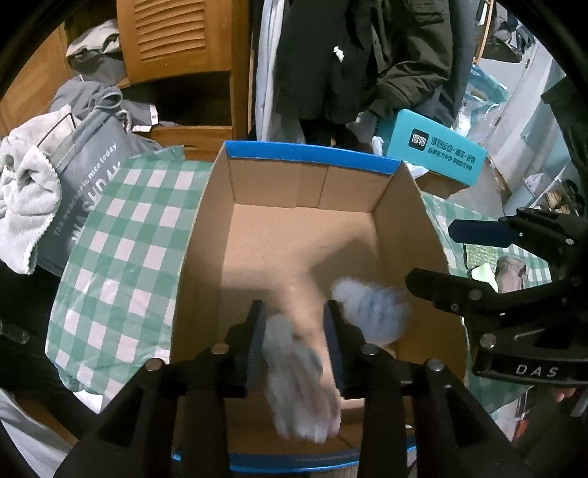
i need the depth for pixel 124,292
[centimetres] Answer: 24
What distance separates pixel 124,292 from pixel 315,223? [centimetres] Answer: 29
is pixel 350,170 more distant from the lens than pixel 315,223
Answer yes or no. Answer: no
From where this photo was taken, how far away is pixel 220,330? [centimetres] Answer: 23
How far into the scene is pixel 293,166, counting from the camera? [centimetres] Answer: 27
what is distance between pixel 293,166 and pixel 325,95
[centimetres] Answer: 35
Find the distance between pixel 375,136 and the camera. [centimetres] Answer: 50
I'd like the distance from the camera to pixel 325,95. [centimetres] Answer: 47
